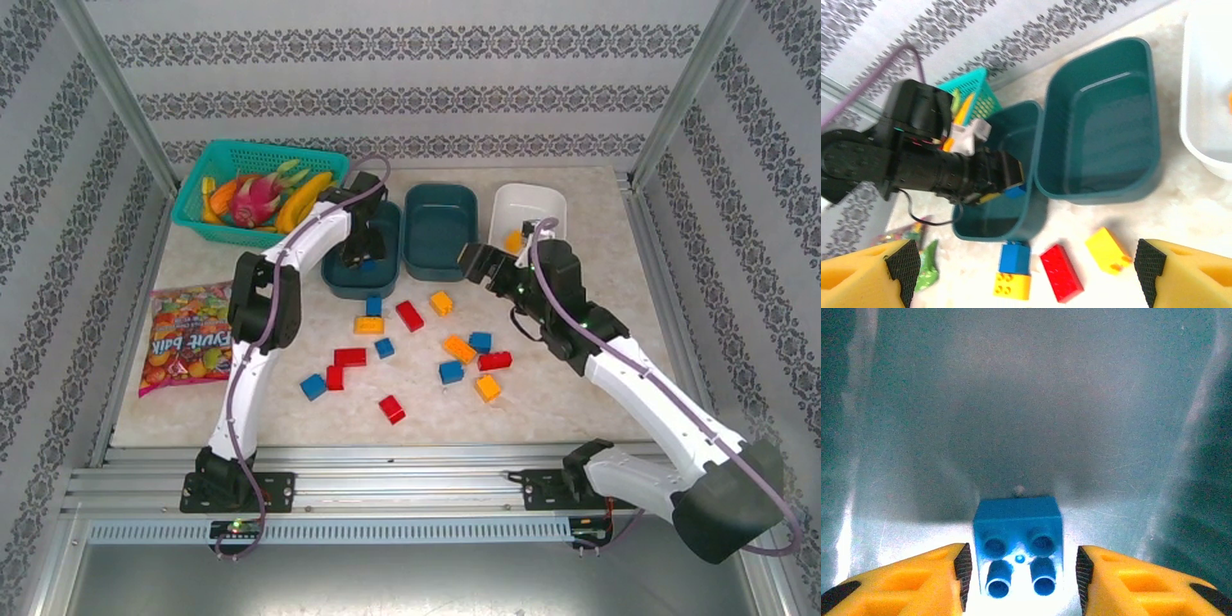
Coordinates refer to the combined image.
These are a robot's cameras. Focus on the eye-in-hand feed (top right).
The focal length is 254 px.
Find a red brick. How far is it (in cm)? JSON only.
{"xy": [1059, 272], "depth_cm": 31.8}
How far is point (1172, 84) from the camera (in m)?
0.36
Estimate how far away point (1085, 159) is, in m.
0.39
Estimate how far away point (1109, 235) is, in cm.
28.9
